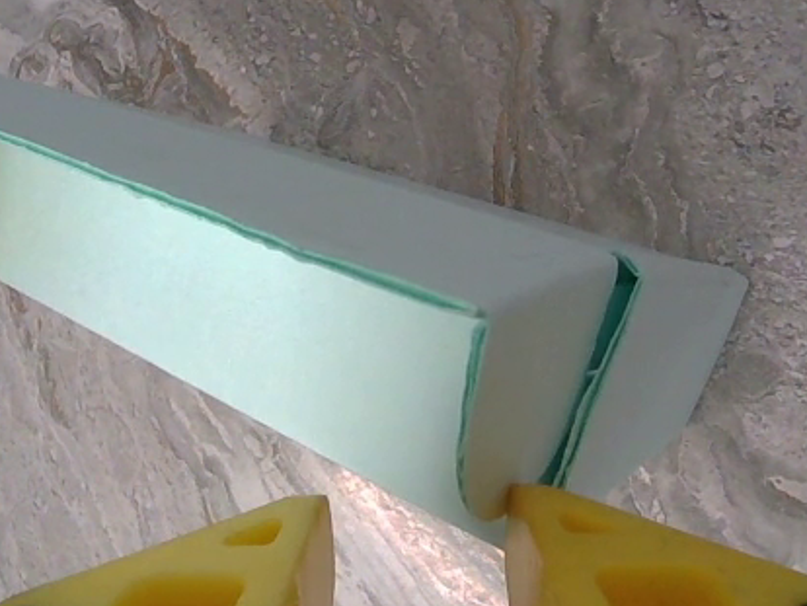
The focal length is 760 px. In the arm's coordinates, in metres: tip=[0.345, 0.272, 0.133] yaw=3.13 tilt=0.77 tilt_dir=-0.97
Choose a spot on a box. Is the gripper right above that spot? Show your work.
Box: at (273, 297)
Going straight down, the gripper lands at: (426, 523)
Error right in the picture ≈ -0.021 m
Error up in the picture ≈ 0.030 m
Picture right, in the arm's axes = (cos(yaw), sin(yaw)) = (cos(3.13), sin(3.13)) = (-1.000, 0.012)
Picture up, in the arm's axes = (-sin(yaw), cos(yaw)) = (-0.012, -1.000)
Move = error right × picture right + error up × picture up = -0.021 × (-1.000, 0.012) + 0.030 × (-0.012, -1.000) = (0.021, -0.030) m
Target = tip + move = (0.345, 0.272) + (0.021, -0.030) = (0.366, 0.242) m
Length of the move = √(0.021² + (-0.030)²) = 0.037 m
Lined up (within 0.02 m)? 0.037 ≥ 0.02, so no
